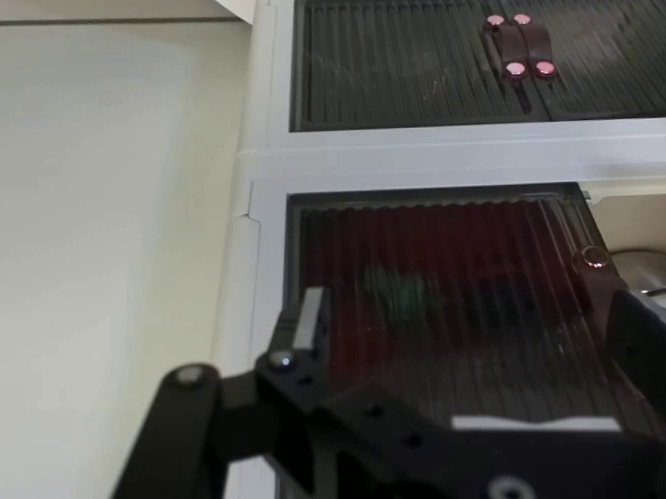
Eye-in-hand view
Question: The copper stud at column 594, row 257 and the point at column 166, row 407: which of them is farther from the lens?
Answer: copper stud at column 594, row 257

